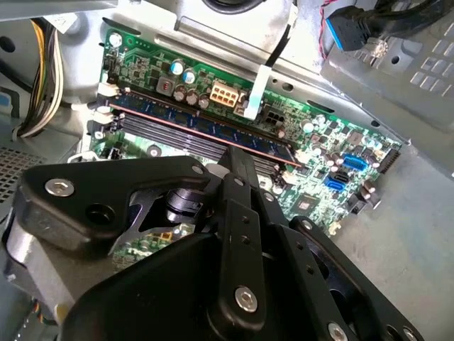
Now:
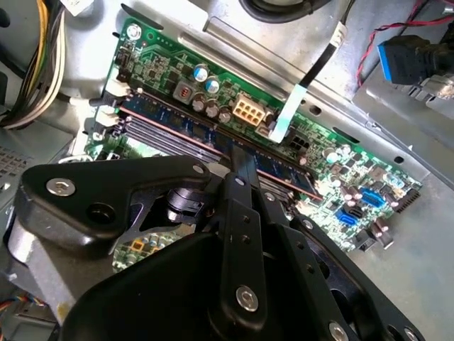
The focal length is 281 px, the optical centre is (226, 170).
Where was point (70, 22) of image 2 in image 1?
[63, 40]
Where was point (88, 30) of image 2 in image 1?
[78, 45]
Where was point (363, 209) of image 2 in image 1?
[349, 174]
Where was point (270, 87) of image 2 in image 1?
[242, 71]
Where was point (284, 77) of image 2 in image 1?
[253, 61]
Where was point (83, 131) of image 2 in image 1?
[87, 133]
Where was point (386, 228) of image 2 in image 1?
[373, 189]
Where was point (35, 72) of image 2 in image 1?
[39, 86]
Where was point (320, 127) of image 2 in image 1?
[293, 101]
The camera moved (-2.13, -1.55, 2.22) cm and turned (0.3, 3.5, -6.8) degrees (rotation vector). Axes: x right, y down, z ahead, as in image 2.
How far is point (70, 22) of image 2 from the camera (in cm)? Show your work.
Same point in image 1: (63, 40)
Lens distortion: small
Without the rotation = (63, 40) rotated by (-0.3, -3.5, 6.8) degrees = (57, 17)
Disparity in x = 57 - 70 = -13 px
Pixels from centre = 57 - 226 = -169 px
Depth = (focal length × move right - pixels from centre × move ahead) / disparity = (281 × (-2.13) - (-169) × 2.22) / (-13) = (-598.53 - (-375.18)) / (-13) = -223.35 / (-13) = 17.2 cm
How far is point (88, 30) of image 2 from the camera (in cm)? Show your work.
Same point in image 1: (78, 45)
Lens distortion: small
Without the rotation = (78, 45) rotated by (-0.3, -3.5, 6.8) degrees = (72, 24)
Disparity in x = 72 - 88 = -16 px
Pixels from centre = 72 - 226 = -154 px
Depth = (focal length × move right - pixels from centre × move ahead) / disparity = (281 × (-2.13) - (-154) × 2.22) / (-16) = (-598.53 - (-341.88)) / (-16) = -256.65 / (-16) = 16.0 cm
